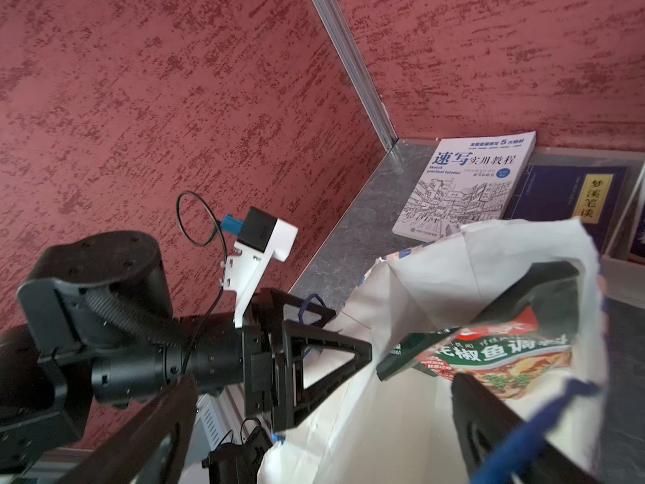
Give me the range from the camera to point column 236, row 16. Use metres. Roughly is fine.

0.50 m

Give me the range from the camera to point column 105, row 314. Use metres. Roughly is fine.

0.17 m

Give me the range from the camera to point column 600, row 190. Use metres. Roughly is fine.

0.42 m

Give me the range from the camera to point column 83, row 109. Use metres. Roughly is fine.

0.41 m

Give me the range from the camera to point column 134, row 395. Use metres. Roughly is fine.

0.20 m

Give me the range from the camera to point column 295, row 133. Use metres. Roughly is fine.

0.64 m

